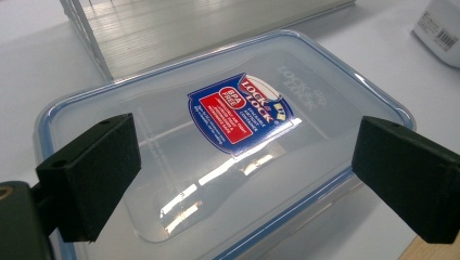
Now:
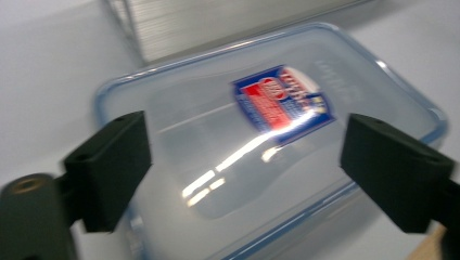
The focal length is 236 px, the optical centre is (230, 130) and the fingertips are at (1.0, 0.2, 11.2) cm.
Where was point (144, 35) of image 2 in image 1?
[114, 52]
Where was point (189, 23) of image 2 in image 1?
[161, 38]
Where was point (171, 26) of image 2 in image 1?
[142, 42]
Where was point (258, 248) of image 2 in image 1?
out of view
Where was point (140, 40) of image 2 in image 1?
[109, 58]
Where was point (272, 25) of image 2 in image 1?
[243, 36]
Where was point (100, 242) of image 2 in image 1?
out of view
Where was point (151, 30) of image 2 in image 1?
[121, 48]
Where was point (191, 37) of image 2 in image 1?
[162, 52]
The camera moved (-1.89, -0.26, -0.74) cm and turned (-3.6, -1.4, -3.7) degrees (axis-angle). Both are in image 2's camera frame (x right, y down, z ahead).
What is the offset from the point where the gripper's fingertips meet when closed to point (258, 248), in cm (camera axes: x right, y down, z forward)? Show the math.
Match in image 1: out of view, so can't triangulate
Estimated depth: about 15.7 cm
Right of the camera = (x - centre x) * depth / focal length = (258 - 230) * 15.7 / 236 = 1.9 cm
Down from the camera = (y - centre y) * depth / focal length = (248 - 130) * 15.7 / 236 = 7.8 cm
Offset = (right, down, depth) - fingertips = (1.9, 7.8, 15.7) - (1.0, 0.2, 11.2) = (0.9, 7.6, 4.5) cm
Would closing now pinch that exact spot? no
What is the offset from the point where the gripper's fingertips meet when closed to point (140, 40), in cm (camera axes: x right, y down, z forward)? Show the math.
Match in image 1: (109, 58)
Lens distortion: small
With the camera's turn undone = (109, 58) rotated by (3.6, 1.4, 3.7) degrees = (119, 35)
Parallax in x = 119 - 140 = -21 px
Pixels from centre = 119 - 230 = -111 px
Depth = (focal length * move right - pixels from centre * move ahead) / parallax = (236 * (-1.89) - (-111) * (-0.74)) / (-21) = (-446.04 - 82.14) / (-21) = -528.18 / (-21) = 25.2 cm
Right of the camera = (x - centre x) * depth / focal length = (140 - 230) * 25.2 / 236 = -9.6 cm
Down from the camera = (y - centre y) * depth / focal length = (40 - 130) * 25.2 / 236 = -9.6 cm
Offset = (right, down, depth) - fingertips = (-9.6, -9.6, 25.2) - (1.0, 0.2, 11.2) = (-10.6, -9.8, 14.0) cm
Would closing now pinch that exact spot? no
